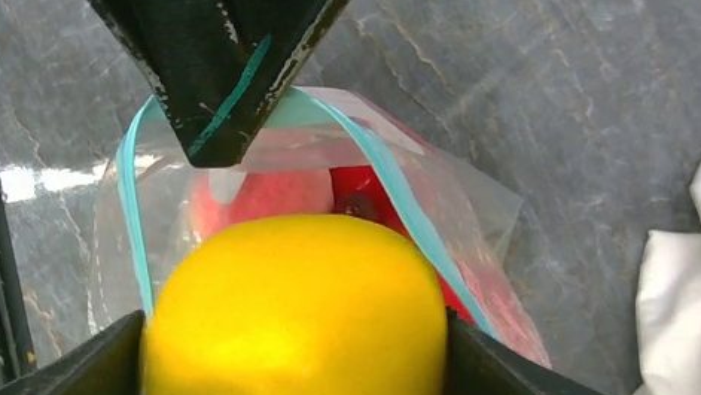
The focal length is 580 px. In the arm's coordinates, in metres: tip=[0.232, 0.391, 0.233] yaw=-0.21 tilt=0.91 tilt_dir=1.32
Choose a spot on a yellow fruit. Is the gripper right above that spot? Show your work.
Yellow fruit: pixel (295, 367)
Going straight down, the gripper lands at: (291, 330)
Error right in the picture: about -0.001 m
Error up in the picture: about -0.003 m
Picture right, in the arm's axes = (cos(yaw), sin(yaw)) = (cos(-0.21), sin(-0.21)) = (0.978, -0.208)
Picture up, in the arm's axes = (-sin(yaw), cos(yaw)) = (0.208, 0.978)
Move = error right * picture right + error up * picture up = -0.001 * (0.978, -0.208) + (-0.003) * (0.208, 0.978) = (-0.002, -0.003) m
New position = tip + move = (0.232, 0.391) + (-0.002, -0.003) = (0.230, 0.388) m
Length of the move = sqrt((-0.002)^2 + (-0.003)^2) = 0.004 m
Lined up (within 0.02 m)? 0.004 < 0.02, so yes
